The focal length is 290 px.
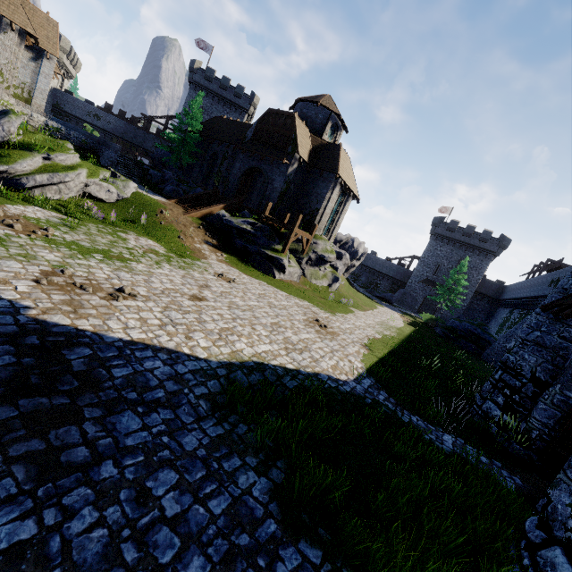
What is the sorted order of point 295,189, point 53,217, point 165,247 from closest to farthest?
point 53,217 → point 165,247 → point 295,189

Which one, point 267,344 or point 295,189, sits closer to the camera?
point 267,344

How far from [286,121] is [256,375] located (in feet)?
80.8

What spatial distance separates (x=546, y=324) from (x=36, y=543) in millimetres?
14134

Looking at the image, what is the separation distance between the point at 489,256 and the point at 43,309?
56.1m

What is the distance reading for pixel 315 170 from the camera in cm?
2686

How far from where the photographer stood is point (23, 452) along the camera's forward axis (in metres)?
3.29

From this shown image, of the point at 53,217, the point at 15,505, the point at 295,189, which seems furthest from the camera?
the point at 295,189

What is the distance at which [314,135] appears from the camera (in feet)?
90.8

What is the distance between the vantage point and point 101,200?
696 inches

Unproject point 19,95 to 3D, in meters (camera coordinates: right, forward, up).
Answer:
(-25.20, 27.02, 18.02)

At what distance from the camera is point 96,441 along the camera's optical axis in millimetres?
3850

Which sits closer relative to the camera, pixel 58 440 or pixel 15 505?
pixel 15 505

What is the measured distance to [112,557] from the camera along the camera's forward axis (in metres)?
2.91

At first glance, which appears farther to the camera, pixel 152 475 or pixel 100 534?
pixel 152 475

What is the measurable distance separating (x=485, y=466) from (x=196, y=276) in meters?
11.9

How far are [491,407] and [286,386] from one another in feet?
27.8

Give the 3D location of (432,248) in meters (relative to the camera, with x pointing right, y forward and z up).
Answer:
(25.93, 50.75, 6.58)

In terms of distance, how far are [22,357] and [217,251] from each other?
15509mm

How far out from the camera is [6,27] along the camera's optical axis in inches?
896

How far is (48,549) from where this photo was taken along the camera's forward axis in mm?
2719

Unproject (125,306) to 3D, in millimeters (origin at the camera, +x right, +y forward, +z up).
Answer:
(-4104, 7316, -514)

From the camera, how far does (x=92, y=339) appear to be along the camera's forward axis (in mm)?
5562
